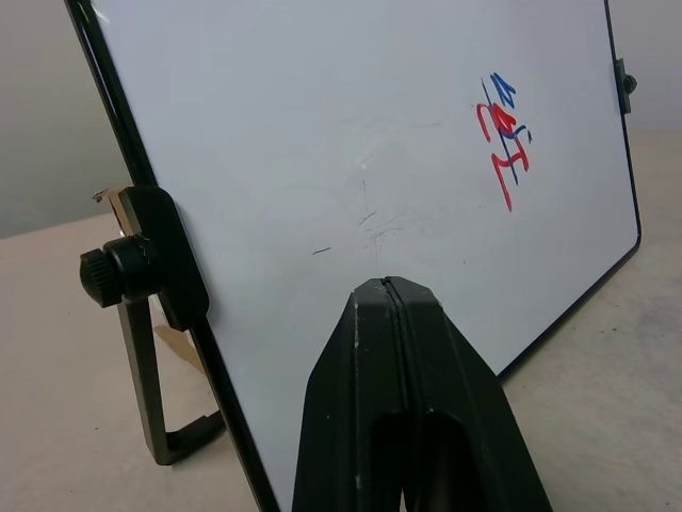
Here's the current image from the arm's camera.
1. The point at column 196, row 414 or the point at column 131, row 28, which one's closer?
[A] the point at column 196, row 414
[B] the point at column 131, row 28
B
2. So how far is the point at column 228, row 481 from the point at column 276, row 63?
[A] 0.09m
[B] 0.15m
B
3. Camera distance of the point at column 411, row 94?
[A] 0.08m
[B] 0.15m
B
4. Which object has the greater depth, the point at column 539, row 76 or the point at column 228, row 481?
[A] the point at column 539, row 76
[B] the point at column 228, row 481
A
